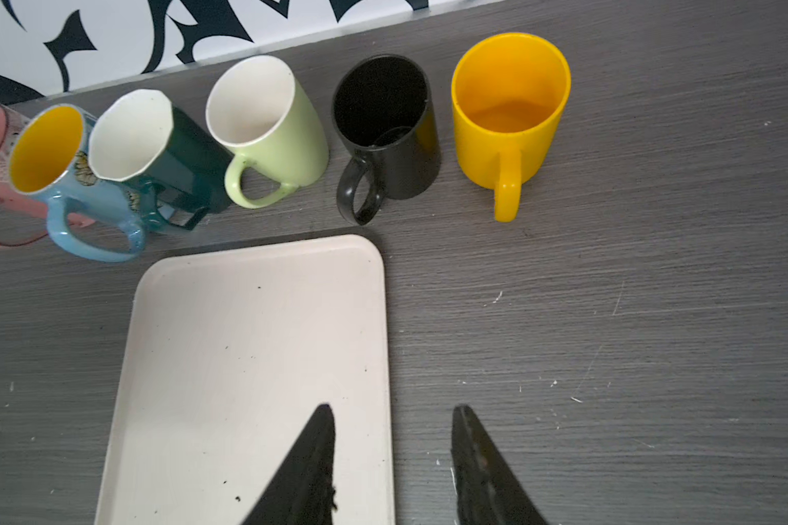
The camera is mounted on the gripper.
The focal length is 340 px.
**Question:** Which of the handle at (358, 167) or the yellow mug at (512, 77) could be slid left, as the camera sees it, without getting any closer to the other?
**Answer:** The handle.

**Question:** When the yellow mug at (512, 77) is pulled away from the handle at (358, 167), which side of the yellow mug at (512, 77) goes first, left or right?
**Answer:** Right.

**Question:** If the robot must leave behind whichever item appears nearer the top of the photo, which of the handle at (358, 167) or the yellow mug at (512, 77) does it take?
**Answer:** The handle.

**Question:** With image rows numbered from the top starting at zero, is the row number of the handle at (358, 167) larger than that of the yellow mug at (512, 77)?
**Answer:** Yes.

